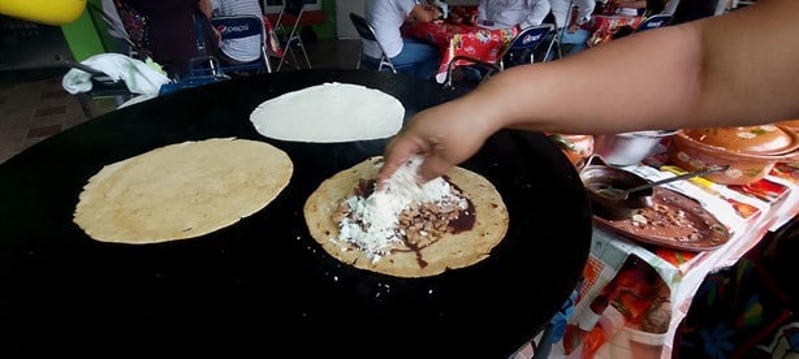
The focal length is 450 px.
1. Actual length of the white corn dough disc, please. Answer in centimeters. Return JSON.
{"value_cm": 25.0}
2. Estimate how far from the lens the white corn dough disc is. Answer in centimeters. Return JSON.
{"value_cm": 73.8}
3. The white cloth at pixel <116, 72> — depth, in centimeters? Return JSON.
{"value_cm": 87.8}
